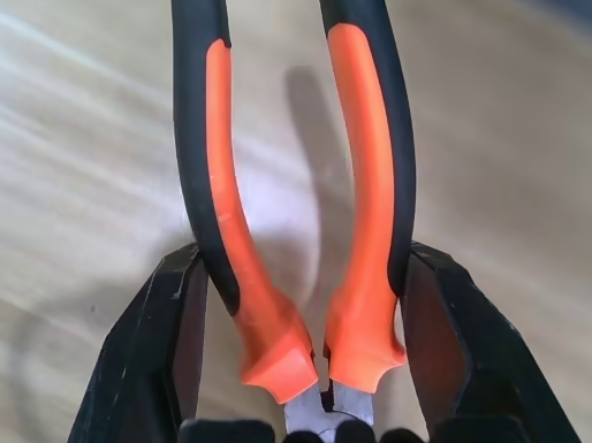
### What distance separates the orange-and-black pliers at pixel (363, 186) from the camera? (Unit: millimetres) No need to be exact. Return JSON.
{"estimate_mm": 102}

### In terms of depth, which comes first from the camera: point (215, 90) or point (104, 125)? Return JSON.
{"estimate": "point (215, 90)"}

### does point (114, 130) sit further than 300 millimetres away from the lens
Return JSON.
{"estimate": false}

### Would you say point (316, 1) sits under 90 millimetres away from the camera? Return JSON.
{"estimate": false}

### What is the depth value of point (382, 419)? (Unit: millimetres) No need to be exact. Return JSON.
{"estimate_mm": 144}

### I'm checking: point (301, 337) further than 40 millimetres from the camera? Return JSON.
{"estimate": true}

